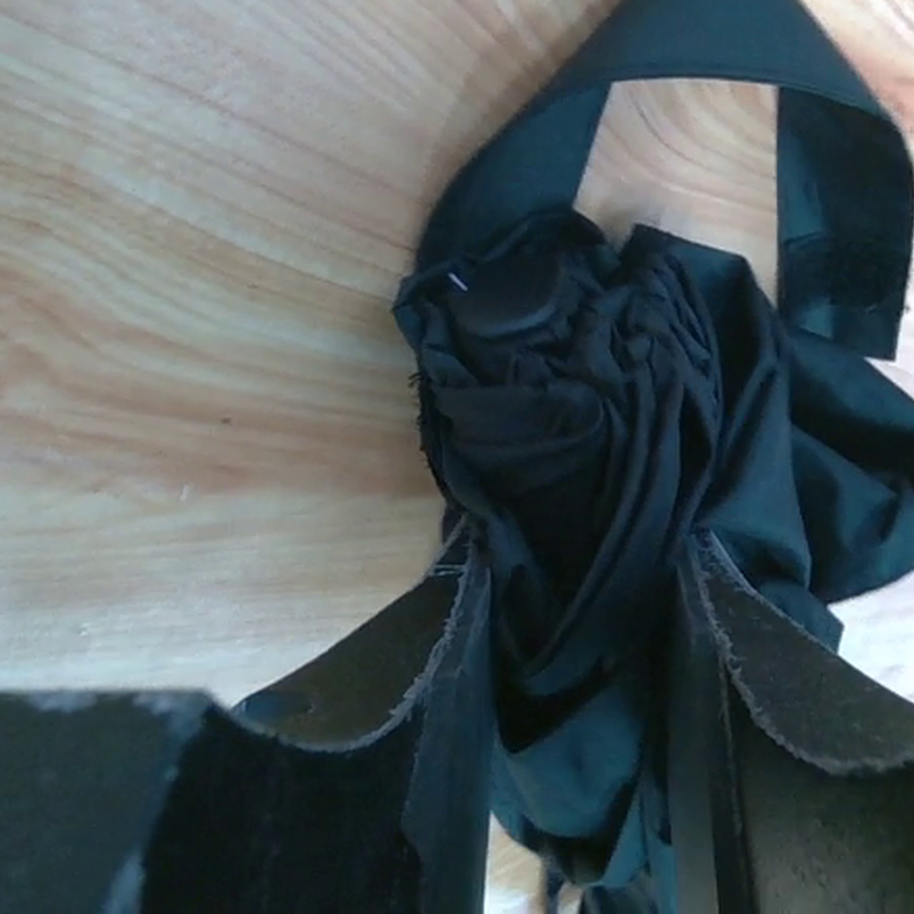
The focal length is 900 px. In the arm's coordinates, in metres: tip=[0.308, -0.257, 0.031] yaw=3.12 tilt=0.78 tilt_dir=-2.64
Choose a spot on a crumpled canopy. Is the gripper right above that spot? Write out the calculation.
Crumpled canopy: at (611, 395)
Going straight down, the gripper lands at: (488, 457)
Offset right in the picture ≈ -0.001 m
Offset up in the picture ≈ 0.028 m
Picture right, in the arm's axes = (cos(yaw), sin(yaw)) = (cos(3.12), sin(3.12)) = (-1.000, 0.022)
Picture up, in the arm's axes = (-sin(yaw), cos(yaw)) = (-0.022, -1.000)
Move = offset right * picture right + offset up * picture up = -0.001 * (-1.000, 0.022) + 0.028 * (-0.022, -1.000) = (0.000, -0.028) m
Goal = tip + move = (0.308, -0.257) + (0.000, -0.028) = (0.308, -0.285) m
Length of the move = sqrt(0.000^2 + (-0.028)^2) = 0.028 m
Lined up (within 0.02 m)? 0.028 >= 0.02, so no
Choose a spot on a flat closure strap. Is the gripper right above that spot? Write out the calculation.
Flat closure strap: at (829, 167)
Going straight down, the gripper lands at: (488, 457)
Offset right in the picture ≈ 0.084 m
Offset up in the picture ≈ 0.043 m
Picture right, in the arm's axes = (cos(yaw), sin(yaw)) = (cos(3.12), sin(3.12)) = (-1.000, 0.022)
Picture up, in the arm's axes = (-sin(yaw), cos(yaw)) = (-0.022, -1.000)
Move = offset right * picture right + offset up * picture up = 0.084 * (-1.000, 0.022) + 0.043 * (-0.022, -1.000) = (-0.085, -0.041) m
Goal = tip + move = (0.308, -0.257) + (-0.085, -0.041) = (0.223, -0.298) m
Length of the move = sqrt((-0.085)^2 + (-0.041)^2) = 0.094 m
Lined up (within 0.02 m)? 0.094 >= 0.02, so no
